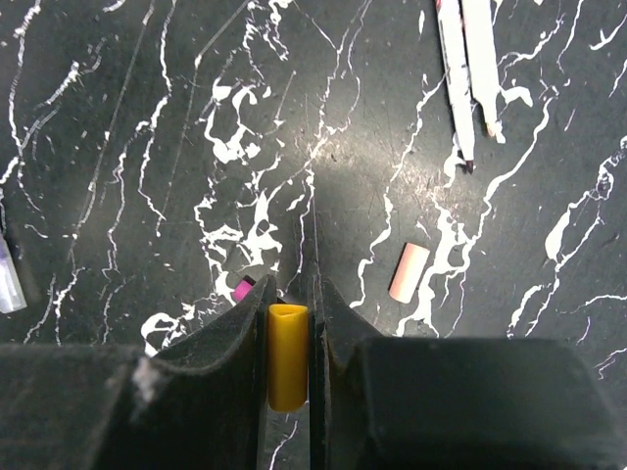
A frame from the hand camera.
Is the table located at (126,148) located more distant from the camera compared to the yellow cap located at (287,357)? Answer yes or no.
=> Yes.
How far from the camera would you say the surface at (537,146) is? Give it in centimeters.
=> The surface at (537,146) sits about 19.9 cm away.
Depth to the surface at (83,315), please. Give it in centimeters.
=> It's roughly 22.0 cm from the lens.
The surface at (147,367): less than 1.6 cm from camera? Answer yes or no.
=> No.
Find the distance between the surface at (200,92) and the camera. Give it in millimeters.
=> It's roughly 201 mm from the lens.
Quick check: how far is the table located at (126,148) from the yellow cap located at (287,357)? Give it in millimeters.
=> 157 mm or so.
